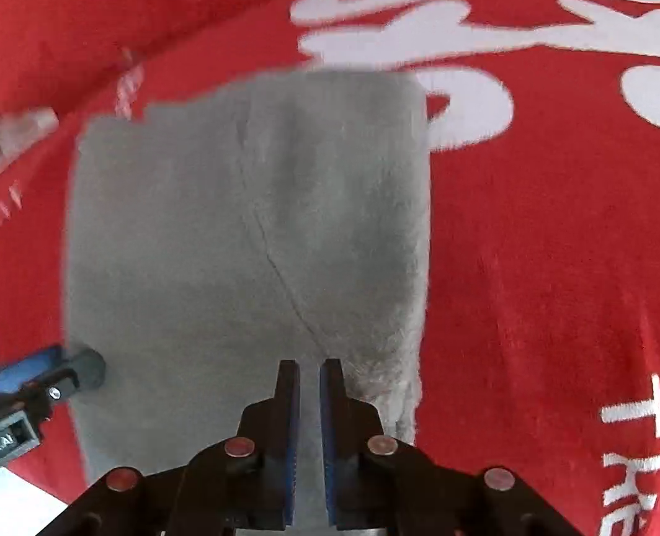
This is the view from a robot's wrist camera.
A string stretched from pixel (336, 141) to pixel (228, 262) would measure 7.6 centimeters.
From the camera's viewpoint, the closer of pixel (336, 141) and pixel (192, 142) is pixel (336, 141).
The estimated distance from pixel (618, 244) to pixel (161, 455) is 27.0 centimeters.
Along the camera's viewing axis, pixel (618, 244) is 16.1 centimeters out.
